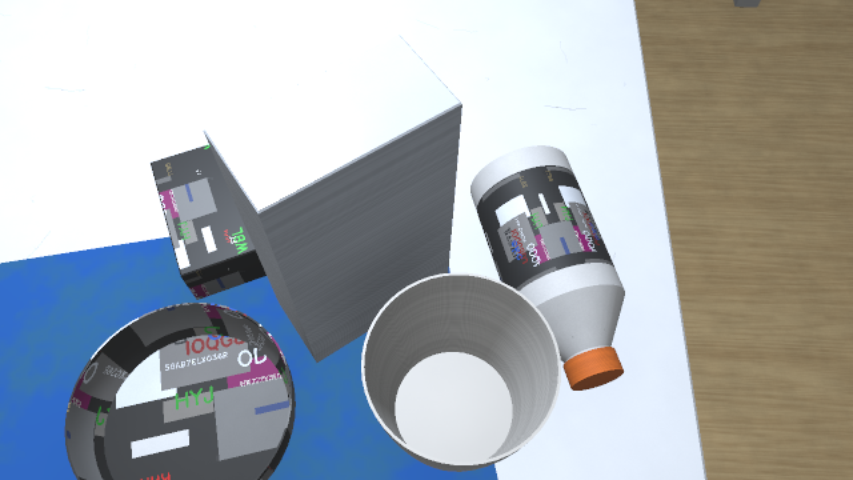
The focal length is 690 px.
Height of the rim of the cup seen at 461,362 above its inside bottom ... 79mm
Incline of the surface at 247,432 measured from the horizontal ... 0°
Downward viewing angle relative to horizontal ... 61°
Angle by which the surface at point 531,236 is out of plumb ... 62°
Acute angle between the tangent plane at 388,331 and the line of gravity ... 8°
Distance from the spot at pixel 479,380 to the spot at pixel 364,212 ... 145mm
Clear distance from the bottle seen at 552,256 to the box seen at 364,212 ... 26mm
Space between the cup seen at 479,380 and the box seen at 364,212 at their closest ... 22mm
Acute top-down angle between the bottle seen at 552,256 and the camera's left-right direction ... 75°
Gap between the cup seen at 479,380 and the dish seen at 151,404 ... 46mm
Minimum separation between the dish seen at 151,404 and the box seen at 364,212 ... 15mm
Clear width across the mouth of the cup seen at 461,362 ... 91mm
